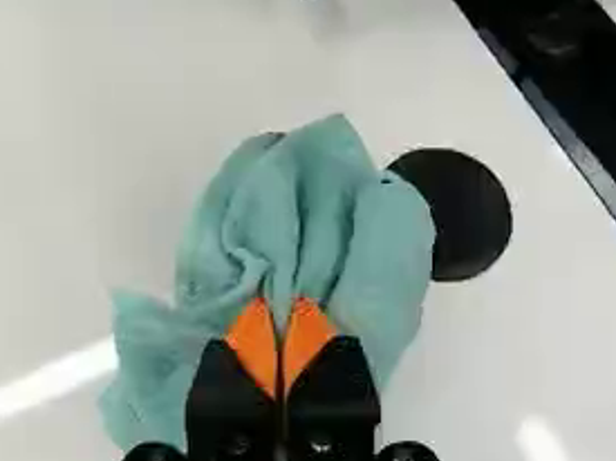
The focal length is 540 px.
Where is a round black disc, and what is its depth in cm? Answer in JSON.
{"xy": [462, 191], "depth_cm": 34.6}
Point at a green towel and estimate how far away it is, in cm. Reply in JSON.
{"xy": [296, 218], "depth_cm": 20.4}
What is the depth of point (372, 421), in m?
0.13
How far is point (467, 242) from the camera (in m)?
0.34
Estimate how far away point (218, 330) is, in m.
0.19
